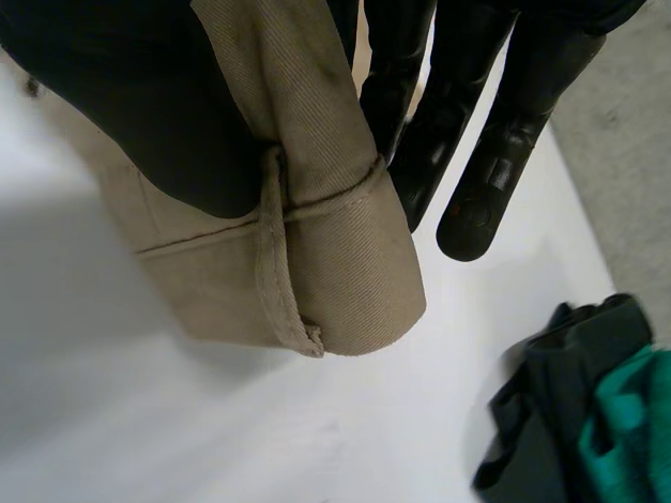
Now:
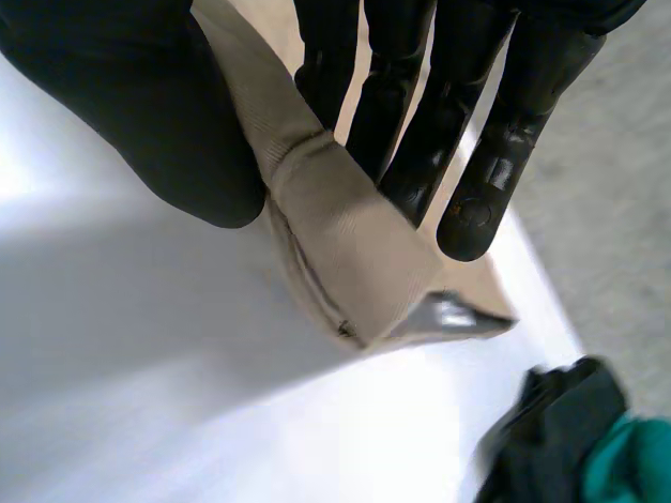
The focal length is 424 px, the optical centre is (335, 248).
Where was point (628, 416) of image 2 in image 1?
[652, 348]
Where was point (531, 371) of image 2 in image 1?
[564, 304]
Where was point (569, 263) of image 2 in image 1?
[617, 215]
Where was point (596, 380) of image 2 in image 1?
[624, 312]
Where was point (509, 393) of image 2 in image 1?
[540, 318]
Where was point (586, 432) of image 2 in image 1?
[608, 353]
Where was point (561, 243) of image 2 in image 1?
[611, 194]
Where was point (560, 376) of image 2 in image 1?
[591, 309]
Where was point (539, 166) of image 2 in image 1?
[597, 115]
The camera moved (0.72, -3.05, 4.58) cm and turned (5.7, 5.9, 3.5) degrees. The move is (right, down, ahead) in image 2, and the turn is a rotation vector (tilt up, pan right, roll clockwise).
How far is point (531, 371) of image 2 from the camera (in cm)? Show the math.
Same point in image 1: (564, 304)
Lens distortion: small
Without the rotation = (564, 304) rotated by (-5.7, -5.9, -3.5) degrees = (518, 331)
Shift in y = 331 − 371 = -40 px
Pixels from centre = 331 − 248 = 83 px
Depth = (focal length × move down − pixels from centre × move ahead) ÷ shift = (424 × (-3.05) − 83 × 4.58) ÷ (-40) = (-1293.2 − 380.14) ÷ (-40) = -1673.34 ÷ (-40) = 41.8 cm
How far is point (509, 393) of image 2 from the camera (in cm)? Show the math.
Same point in image 1: (540, 318)
Lens distortion: small
Without the rotation = (540, 318) rotated by (-5.7, -5.9, -3.5) degrees = (497, 347)
Shift in y = 347 − 393 = -46 px
Pixels from centre = 347 − 248 = 99 px
Depth = (focal length × move down − pixels from centre × move ahead) ÷ shift = (424 × (-3.05) − 99 × 4.58) ÷ (-46) = (-1293.2 − 453.42) ÷ (-46) = -1746.62 ÷ (-46) = 38.0 cm
